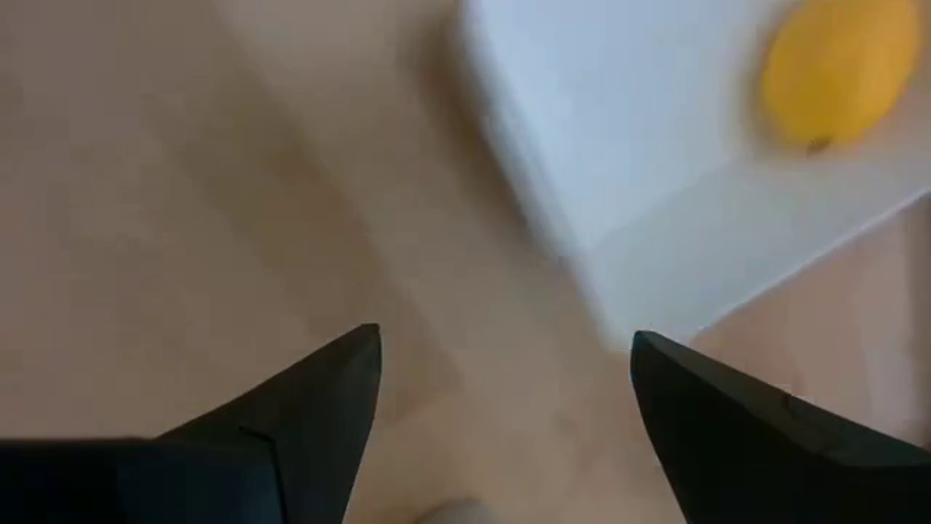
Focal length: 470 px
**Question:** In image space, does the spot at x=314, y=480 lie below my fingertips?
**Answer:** yes

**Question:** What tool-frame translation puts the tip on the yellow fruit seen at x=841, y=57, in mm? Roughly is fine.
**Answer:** right 133mm, up 67mm and forward 101mm

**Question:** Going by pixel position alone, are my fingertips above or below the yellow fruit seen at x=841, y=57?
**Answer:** below

